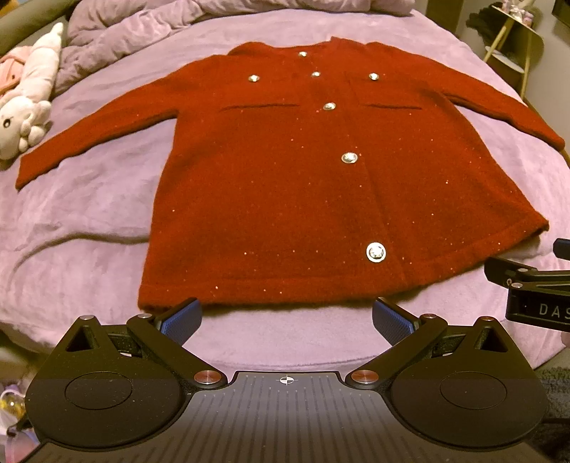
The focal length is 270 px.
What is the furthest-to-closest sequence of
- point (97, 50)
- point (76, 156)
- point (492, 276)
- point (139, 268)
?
point (97, 50) > point (76, 156) > point (139, 268) > point (492, 276)

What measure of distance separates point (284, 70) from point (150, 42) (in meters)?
0.602

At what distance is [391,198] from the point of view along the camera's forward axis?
263mm

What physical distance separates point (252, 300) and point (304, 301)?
45 millimetres

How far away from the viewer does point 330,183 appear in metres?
0.273

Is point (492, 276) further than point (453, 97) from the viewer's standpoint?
No

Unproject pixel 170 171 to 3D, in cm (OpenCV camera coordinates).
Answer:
(-13.5, -7.5, 28.9)

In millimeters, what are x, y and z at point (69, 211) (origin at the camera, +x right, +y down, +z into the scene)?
(-299, -33, 280)

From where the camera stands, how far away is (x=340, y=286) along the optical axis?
23.0cm

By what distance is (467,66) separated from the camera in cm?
50.0

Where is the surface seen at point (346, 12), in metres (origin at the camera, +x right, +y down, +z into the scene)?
(0.225, -0.816, 0.708)

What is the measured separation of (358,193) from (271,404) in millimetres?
239

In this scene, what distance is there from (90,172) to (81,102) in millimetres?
365

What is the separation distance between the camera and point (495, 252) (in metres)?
0.229

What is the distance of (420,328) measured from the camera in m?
0.084

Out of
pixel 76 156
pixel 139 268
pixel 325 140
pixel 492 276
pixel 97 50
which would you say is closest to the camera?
pixel 492 276

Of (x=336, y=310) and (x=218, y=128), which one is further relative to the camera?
(x=218, y=128)

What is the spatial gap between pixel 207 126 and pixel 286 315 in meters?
0.254

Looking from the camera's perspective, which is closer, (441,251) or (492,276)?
(492,276)

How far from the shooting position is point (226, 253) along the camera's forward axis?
245 mm

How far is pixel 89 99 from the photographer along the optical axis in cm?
47.4

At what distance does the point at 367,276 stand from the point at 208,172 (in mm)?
201

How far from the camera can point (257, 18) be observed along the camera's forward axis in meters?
0.683
